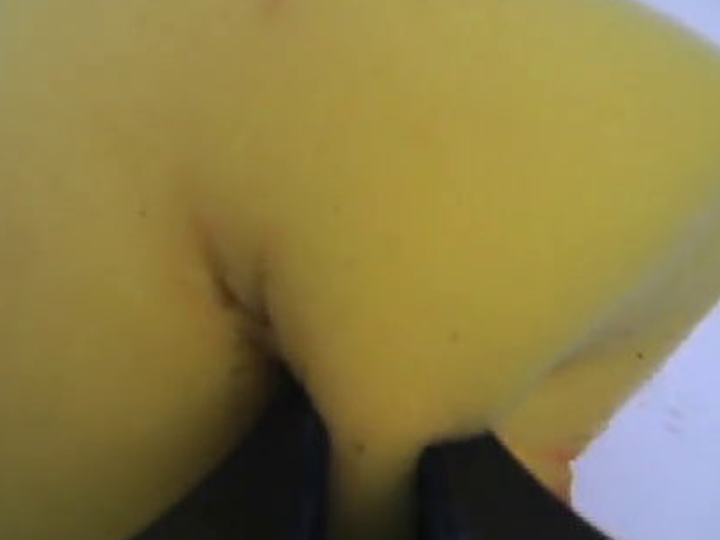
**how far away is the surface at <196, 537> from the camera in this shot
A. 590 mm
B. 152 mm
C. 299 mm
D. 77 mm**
D.

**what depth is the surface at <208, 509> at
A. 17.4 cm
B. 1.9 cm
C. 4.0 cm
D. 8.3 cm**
D.

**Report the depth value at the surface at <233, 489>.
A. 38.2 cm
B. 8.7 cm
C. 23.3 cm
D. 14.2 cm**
B.

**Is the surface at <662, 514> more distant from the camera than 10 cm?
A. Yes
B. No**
A.

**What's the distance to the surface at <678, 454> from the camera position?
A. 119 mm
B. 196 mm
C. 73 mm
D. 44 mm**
B.

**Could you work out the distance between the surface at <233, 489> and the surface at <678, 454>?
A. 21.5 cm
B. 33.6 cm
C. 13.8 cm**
C.

